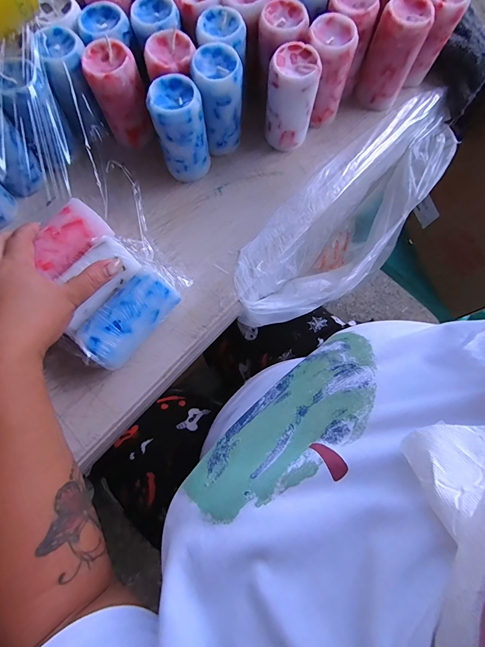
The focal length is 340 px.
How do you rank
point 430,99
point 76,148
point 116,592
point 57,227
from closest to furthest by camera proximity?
point 116,592 < point 57,227 < point 76,148 < point 430,99

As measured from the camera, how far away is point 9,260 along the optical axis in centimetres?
27.9

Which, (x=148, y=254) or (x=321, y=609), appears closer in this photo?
(x=321, y=609)

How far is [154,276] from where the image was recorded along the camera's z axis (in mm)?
314

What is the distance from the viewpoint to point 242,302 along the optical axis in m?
0.373

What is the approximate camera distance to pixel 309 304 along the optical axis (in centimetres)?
41.6

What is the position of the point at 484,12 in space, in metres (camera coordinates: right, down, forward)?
(1.217, -1.562, 1.721)

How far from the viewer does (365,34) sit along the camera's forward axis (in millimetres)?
361

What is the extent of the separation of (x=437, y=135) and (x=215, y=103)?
31.7cm

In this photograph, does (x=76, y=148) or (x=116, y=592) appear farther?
(x=76, y=148)

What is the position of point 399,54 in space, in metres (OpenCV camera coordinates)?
(0.168, -0.288, 0.367)

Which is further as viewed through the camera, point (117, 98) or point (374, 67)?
point (374, 67)

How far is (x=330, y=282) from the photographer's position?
1.545 ft

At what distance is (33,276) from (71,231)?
0.071 m

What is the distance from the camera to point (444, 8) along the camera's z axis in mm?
352

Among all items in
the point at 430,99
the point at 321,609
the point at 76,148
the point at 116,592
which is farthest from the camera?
the point at 430,99

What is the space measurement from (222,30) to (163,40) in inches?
2.45

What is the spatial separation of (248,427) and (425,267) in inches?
24.65

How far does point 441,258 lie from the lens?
2.195 feet

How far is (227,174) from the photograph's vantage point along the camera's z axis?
1.332 feet

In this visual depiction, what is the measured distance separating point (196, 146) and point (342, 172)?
0.568ft

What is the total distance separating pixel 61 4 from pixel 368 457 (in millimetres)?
502

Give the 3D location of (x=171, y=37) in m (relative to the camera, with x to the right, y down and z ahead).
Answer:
(-0.070, -0.283, 0.338)
